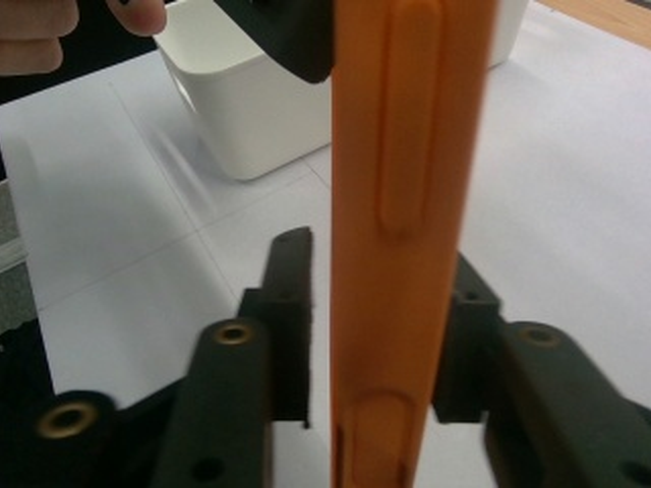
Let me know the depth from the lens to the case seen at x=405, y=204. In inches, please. 2.2 inches
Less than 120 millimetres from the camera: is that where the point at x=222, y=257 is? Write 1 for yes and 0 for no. 0
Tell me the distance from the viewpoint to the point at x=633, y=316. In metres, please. 0.233 metres
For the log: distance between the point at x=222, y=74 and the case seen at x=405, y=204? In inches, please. 8.6 inches
